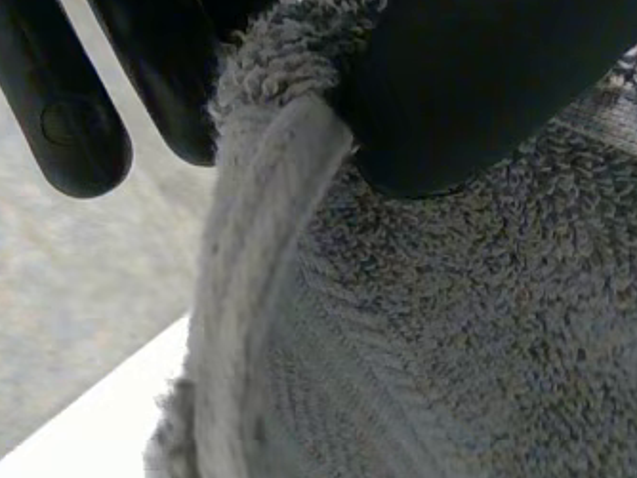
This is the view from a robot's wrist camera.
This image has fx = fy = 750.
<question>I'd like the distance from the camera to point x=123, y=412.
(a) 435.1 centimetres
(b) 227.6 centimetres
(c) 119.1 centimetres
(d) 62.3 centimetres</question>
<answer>(d)</answer>
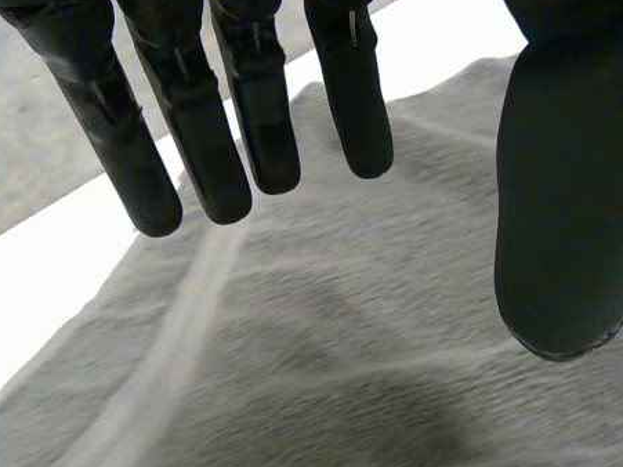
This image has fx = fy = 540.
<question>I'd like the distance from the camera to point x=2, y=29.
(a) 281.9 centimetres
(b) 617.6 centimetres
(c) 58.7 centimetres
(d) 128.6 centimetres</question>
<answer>(c)</answer>
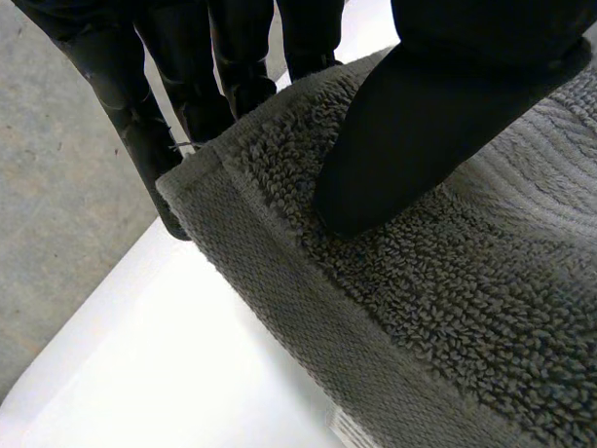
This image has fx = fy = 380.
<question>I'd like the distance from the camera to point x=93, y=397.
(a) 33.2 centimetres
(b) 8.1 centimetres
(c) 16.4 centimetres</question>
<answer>(a)</answer>
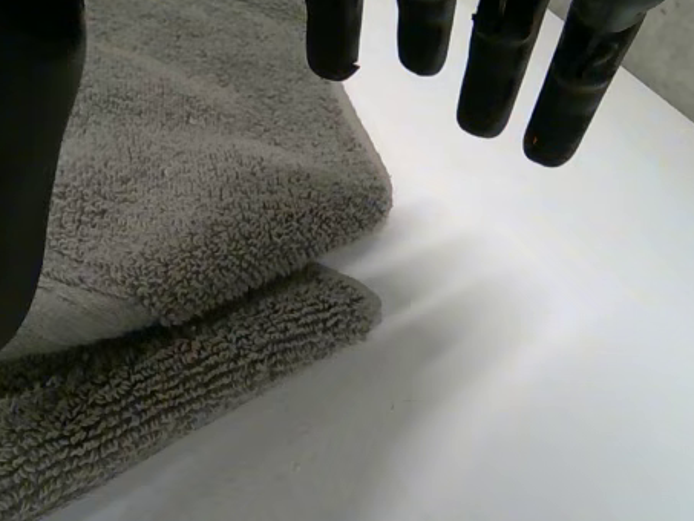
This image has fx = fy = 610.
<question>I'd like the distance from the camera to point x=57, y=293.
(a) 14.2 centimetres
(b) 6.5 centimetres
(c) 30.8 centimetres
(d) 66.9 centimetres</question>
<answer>(a)</answer>
